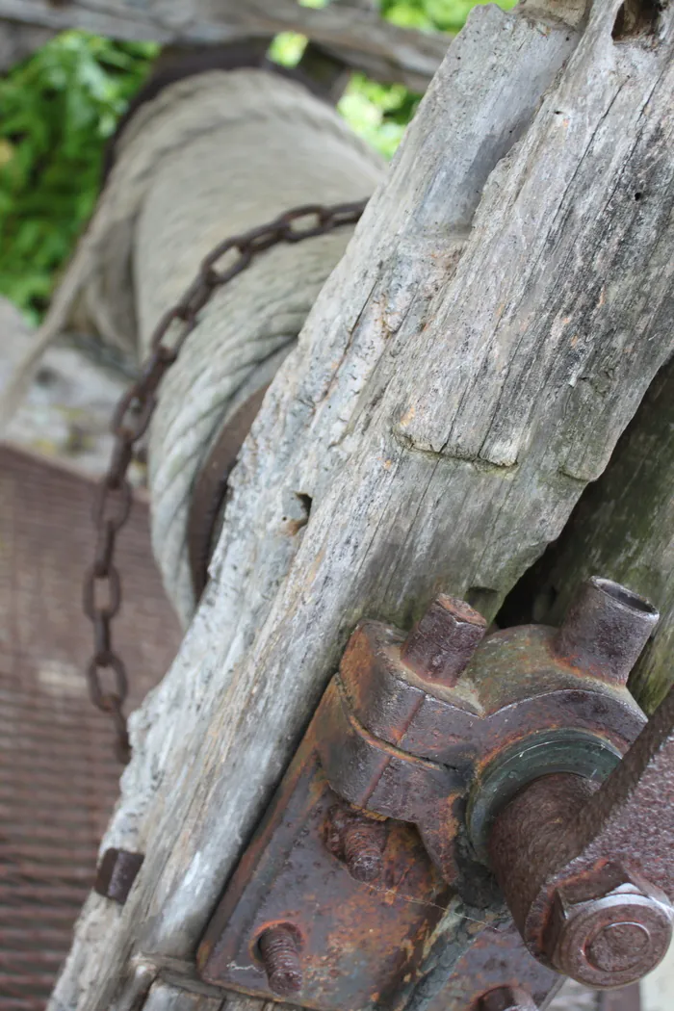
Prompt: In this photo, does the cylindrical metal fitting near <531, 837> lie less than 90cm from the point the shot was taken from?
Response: yes

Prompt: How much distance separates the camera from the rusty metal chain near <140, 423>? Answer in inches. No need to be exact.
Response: 41in

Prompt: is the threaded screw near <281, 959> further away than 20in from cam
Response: yes

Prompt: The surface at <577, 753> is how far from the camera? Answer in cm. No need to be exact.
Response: 73cm

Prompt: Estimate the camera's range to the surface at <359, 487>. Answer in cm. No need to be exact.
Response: 76cm

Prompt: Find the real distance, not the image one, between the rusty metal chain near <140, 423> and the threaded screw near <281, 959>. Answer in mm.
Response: 385mm

